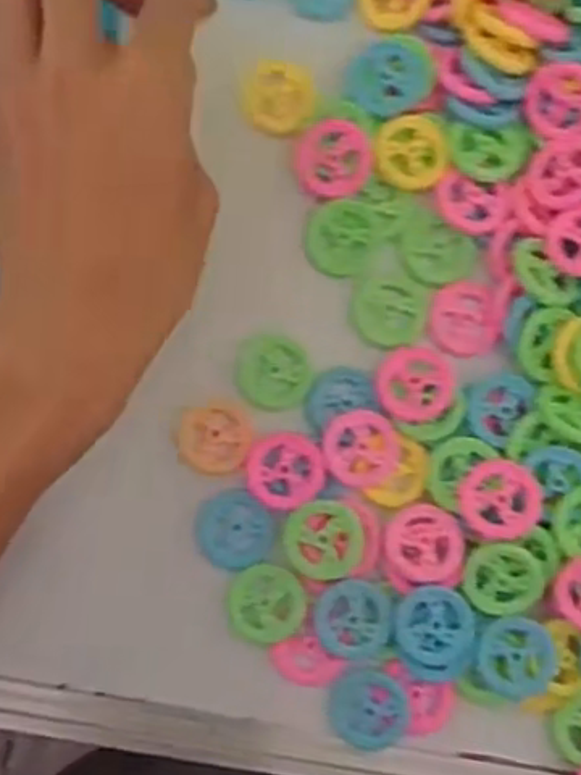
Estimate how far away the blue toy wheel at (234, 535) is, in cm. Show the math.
Opposite edges: (234, 488), (234, 572)
Real size ≈ 3.3 cm
Size in the image = 572 - 488 = 84 px
Focal length ≈ 920 px
Distance from the camera = focal length · real size / size in the image = 920 · 3.3 / 84 = 36.1 cm
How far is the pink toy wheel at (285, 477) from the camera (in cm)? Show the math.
Opposite edges: (245, 472), (326, 472)
Real size ≈ 3.1 cm
Size in the image = 326 - 245 = 81 px
Distance from the camera = focal length · real size / size in the image = 920 · 3.1 / 81 = 35.2 cm
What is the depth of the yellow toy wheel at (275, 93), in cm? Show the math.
Opposite edges: (279, 60), (279, 138)
Real size ≈ 3.1 cm
Size in the image = 138 - 60 = 78 px
Distance from the camera = focal length · real size / size in the image = 920 · 3.1 / 78 = 36.6 cm
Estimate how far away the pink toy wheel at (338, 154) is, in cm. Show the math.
Opposite edges: (332, 117), (332, 200)
Real size ≈ 3.3 cm
Size in the image = 200 - 117 = 83 px
Distance from the camera = focal length · real size / size in the image = 920 · 3.3 / 83 = 36.6 cm
